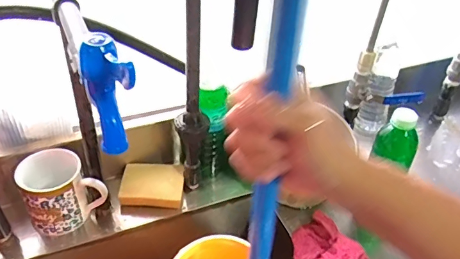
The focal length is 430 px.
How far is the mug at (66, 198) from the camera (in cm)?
64.5
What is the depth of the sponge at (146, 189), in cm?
71.1
